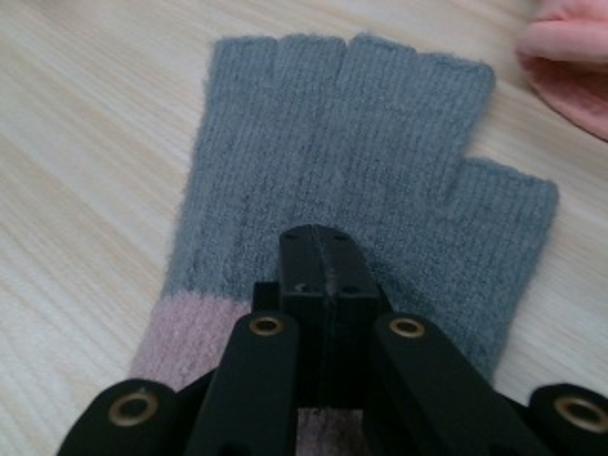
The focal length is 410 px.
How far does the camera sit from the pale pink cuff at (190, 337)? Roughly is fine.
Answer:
About 0.09 metres.
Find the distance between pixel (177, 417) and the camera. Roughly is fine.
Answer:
About 0.06 metres.
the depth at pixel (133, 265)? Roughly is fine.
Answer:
About 0.12 metres.
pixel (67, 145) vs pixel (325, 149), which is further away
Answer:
Pixel (67, 145).
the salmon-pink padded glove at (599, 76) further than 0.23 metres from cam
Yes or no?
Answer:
No.
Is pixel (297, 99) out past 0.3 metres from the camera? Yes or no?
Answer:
No.
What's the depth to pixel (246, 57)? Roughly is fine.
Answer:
About 0.15 metres.
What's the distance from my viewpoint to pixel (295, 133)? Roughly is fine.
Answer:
About 0.12 metres.
